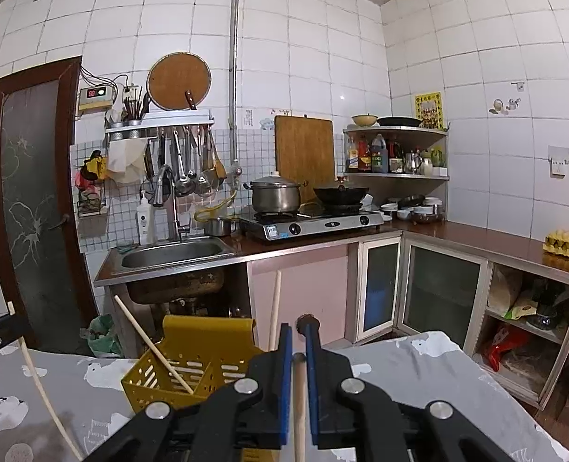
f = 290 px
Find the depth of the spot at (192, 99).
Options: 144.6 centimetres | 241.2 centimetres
144.6 centimetres
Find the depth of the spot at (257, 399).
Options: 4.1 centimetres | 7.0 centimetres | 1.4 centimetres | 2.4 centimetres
7.0 centimetres
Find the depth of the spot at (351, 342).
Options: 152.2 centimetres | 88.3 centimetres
152.2 centimetres
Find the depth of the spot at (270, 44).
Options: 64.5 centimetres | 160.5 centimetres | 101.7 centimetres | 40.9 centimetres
160.5 centimetres
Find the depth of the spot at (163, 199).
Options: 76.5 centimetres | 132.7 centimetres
132.7 centimetres
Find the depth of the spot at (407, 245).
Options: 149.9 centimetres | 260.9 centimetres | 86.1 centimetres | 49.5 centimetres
149.9 centimetres
